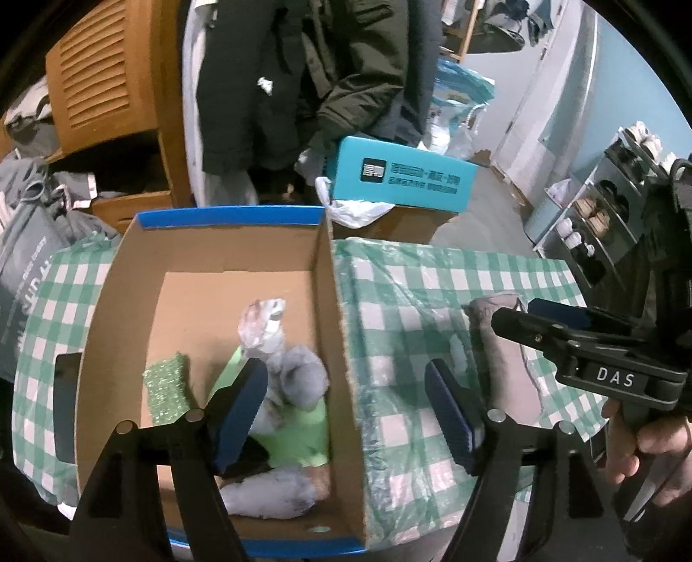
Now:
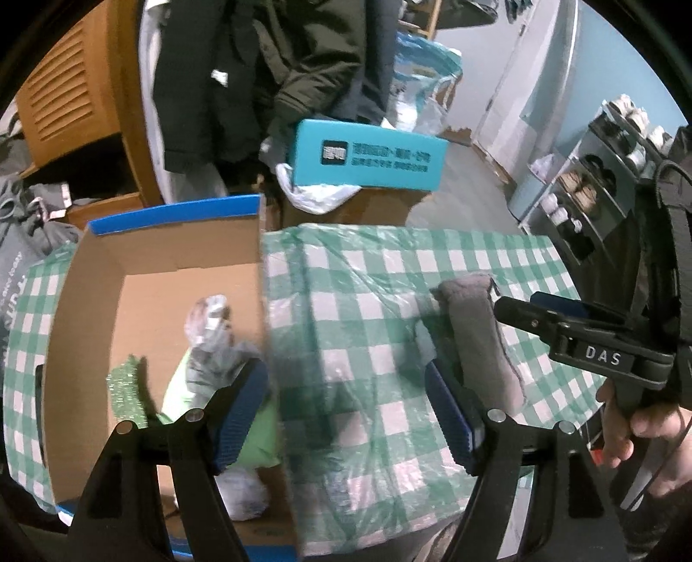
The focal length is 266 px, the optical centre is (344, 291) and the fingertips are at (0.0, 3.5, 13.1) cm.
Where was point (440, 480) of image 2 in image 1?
[469, 479]
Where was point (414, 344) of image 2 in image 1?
[449, 354]
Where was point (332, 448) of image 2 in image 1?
[376, 447]
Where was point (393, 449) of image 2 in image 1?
[429, 450]
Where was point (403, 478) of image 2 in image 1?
[436, 478]
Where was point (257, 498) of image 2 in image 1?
[307, 496]
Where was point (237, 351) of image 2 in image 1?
[296, 353]
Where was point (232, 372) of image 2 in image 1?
[291, 373]
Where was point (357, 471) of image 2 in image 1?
[398, 470]
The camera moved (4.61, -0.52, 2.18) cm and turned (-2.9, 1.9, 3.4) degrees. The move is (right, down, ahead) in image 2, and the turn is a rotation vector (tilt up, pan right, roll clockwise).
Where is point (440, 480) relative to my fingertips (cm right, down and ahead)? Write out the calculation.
Same point in image 1: (469, 479)
Lens distortion: too large to triangulate
Depth: about 22.2 cm
Right of the camera: about 10.5 cm
Down from the camera: about 20.6 cm
From the fingertips = (right, down, depth) - fingertips = (10.5, 20.6, 22.2) - (0.0, 3.5, 13.1) = (10.5, 17.1, 9.1) cm
Between the fingers? no
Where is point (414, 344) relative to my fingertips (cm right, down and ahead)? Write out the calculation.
Same point in image 1: (449, 354)
Lens distortion: too large to triangulate
Depth: about 31.6 cm
Right of the camera: about 8.7 cm
Down from the camera: about 6.5 cm
From the fingertips = (right, down, depth) - fingertips = (8.7, 6.5, 31.6) - (0.0, 3.5, 13.1) = (8.7, 3.0, 18.5) cm
Between the fingers? no
